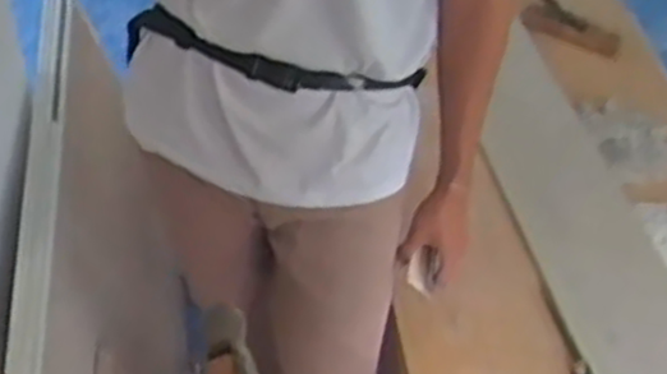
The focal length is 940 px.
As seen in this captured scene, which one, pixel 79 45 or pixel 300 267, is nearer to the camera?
pixel 300 267

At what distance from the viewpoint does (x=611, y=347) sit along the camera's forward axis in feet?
4.139

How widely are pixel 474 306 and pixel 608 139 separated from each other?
19.14 inches

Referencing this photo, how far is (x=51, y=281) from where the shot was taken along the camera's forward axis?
4.663ft

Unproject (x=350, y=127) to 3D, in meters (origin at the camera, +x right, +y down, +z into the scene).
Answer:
(0.020, -0.069, 1.074)

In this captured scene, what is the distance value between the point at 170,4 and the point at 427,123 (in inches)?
27.19

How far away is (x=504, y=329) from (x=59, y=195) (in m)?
0.742

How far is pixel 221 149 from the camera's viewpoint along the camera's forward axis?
1076 mm

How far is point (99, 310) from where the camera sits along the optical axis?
1.520m

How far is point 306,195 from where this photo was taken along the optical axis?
3.634 feet

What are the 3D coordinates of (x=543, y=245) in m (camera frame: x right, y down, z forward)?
(0.312, 0.087, 1.387)

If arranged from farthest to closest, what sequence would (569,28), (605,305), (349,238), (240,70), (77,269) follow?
1. (569,28)
2. (77,269)
3. (605,305)
4. (349,238)
5. (240,70)

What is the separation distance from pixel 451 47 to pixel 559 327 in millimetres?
425

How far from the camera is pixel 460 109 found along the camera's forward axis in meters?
1.193

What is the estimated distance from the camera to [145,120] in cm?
109.5

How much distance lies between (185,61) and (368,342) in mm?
490

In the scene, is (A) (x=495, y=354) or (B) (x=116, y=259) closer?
(A) (x=495, y=354)

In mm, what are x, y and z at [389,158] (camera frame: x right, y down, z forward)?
(66, -33, 1108)

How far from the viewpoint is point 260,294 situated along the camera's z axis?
137.5cm

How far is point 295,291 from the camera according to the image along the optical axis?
122.9cm

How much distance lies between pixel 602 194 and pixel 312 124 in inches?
26.46

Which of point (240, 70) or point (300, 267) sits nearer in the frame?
point (240, 70)

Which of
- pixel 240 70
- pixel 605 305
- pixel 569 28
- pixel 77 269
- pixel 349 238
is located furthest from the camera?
pixel 569 28
